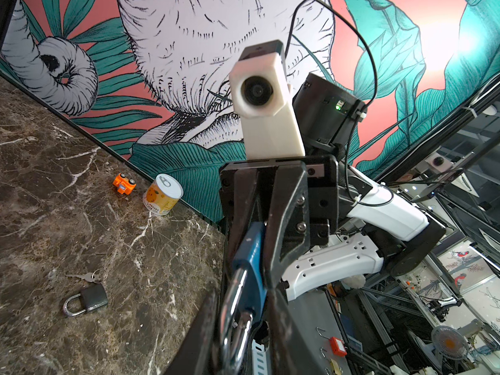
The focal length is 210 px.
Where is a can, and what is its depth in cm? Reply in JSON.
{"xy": [163, 193], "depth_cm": 48.7}
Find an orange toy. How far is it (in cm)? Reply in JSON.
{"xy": [126, 184], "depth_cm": 47.5}
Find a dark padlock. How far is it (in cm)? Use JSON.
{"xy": [92, 296], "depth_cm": 30.3}
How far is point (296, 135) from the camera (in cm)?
16.6
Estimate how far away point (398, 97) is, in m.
0.578
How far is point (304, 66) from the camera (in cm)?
53.6
